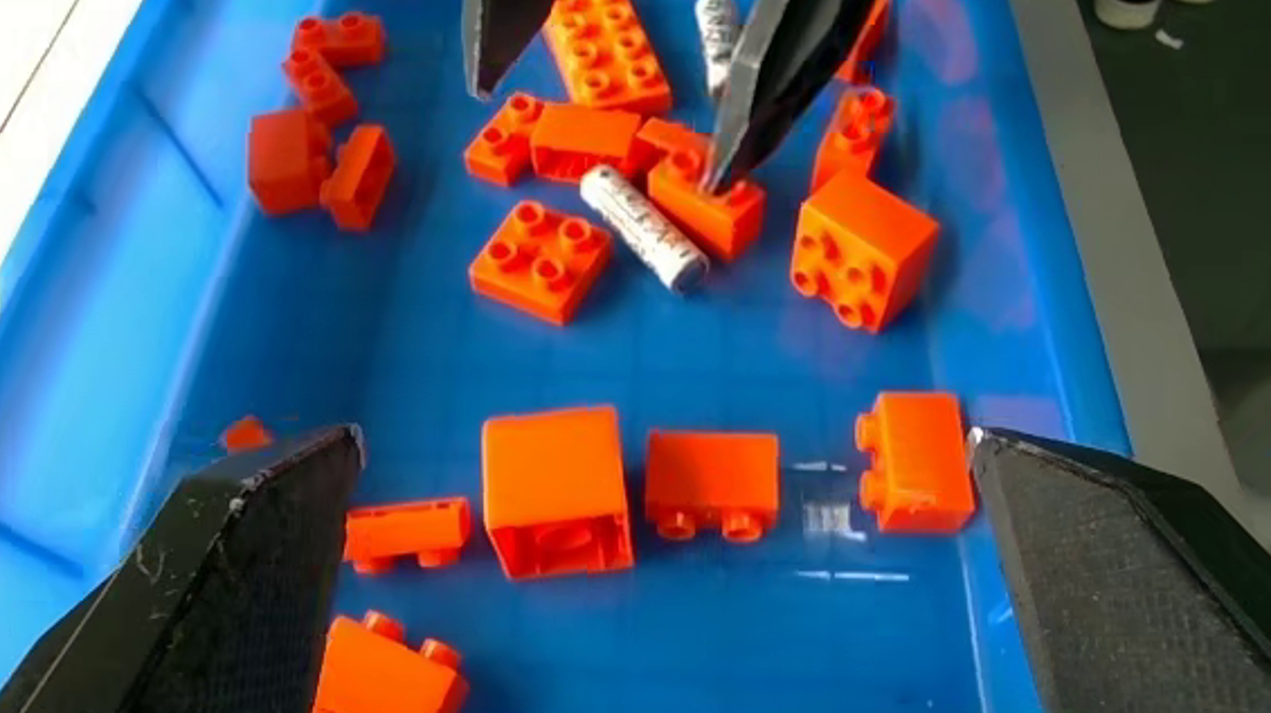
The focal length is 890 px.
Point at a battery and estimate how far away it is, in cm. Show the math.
Location: (610, 194)
Edge pixels: (587, 172), (699, 283)
Size in pixels = sqrt((699 - 587)^2 + (283 - 172)^2) = 158 px
Physical size: about 4.5 cm
Depth = focal length * physical size / size in pixels = 890 * 4.5 / 158 = 25.3 cm
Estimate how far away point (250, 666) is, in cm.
6.9
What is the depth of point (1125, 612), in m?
0.07
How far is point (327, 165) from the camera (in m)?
0.26
